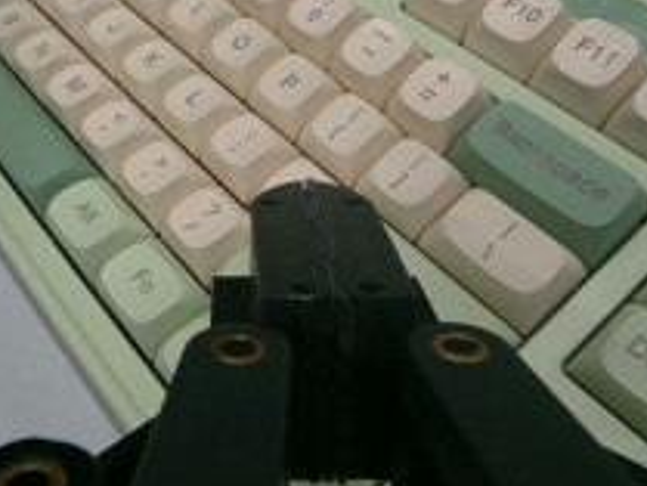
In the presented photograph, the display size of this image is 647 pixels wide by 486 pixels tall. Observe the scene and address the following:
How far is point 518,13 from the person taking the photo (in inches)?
6.01

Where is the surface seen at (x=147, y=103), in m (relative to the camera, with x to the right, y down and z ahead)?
(-0.045, -0.035, 0.165)

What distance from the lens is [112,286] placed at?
139mm

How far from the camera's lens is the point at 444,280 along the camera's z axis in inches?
5.25

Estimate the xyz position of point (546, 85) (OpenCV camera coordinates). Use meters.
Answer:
(0.048, -0.034, 0.150)

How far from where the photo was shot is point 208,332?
74 millimetres

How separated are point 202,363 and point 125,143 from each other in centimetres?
10.0

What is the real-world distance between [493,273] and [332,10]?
0.248 ft

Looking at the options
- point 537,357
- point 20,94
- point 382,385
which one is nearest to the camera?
point 382,385

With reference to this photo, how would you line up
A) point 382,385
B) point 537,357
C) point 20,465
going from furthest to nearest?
1. point 537,357
2. point 382,385
3. point 20,465

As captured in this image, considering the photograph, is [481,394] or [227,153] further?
[227,153]

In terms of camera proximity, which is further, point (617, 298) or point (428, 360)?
point (617, 298)

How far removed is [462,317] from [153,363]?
6.1 centimetres

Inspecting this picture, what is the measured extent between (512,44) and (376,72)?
3.0 cm

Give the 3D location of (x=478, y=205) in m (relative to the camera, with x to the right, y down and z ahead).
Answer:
(0.030, -0.008, 0.137)

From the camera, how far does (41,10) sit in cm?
19.1

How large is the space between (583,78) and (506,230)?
0.038 m

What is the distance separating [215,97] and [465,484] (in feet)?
0.393

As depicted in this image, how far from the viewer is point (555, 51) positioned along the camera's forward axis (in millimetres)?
147

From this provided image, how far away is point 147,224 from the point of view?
0.494ft

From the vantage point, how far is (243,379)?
0.067m

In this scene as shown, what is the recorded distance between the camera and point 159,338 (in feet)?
0.439

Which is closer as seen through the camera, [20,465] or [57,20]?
[20,465]
